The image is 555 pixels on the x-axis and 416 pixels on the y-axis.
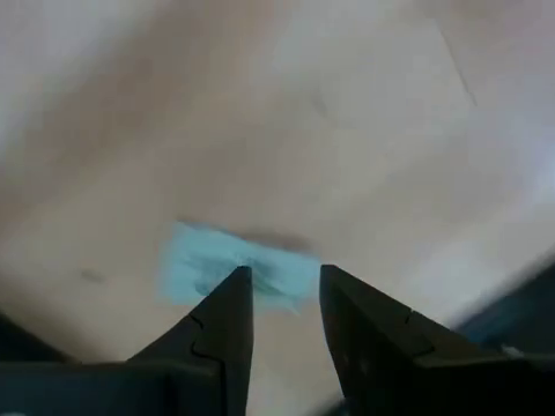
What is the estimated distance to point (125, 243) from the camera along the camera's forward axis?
136 millimetres

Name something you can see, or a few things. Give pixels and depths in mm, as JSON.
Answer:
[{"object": "packet", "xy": [222, 264], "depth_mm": 153}]

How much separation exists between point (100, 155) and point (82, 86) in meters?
0.022

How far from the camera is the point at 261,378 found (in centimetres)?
19.2

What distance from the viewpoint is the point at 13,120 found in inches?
4.22

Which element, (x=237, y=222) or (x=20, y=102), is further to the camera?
(x=237, y=222)

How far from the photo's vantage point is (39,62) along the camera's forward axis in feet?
0.339

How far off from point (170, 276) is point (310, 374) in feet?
0.335

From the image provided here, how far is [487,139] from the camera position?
168mm

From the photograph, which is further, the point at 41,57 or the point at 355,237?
the point at 355,237

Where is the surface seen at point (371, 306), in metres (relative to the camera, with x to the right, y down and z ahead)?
(0.019, 0.020, 0.078)

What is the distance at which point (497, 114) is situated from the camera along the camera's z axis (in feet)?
0.536

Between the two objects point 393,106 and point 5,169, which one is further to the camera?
point 393,106

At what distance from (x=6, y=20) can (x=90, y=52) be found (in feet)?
0.073

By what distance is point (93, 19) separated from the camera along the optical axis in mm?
103

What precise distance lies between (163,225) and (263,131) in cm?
5.1

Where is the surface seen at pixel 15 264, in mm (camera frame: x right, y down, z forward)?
(-94, 20, 126)

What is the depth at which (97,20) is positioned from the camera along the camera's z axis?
4.08 inches
